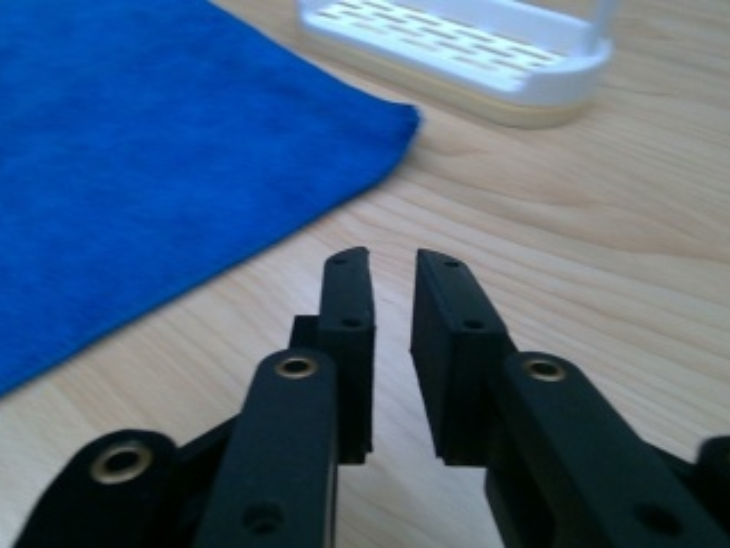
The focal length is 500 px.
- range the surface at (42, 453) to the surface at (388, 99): 7.8 inches
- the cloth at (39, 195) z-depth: 7.6 inches
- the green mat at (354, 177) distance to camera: green mat not found
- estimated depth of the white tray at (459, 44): 9.9 inches
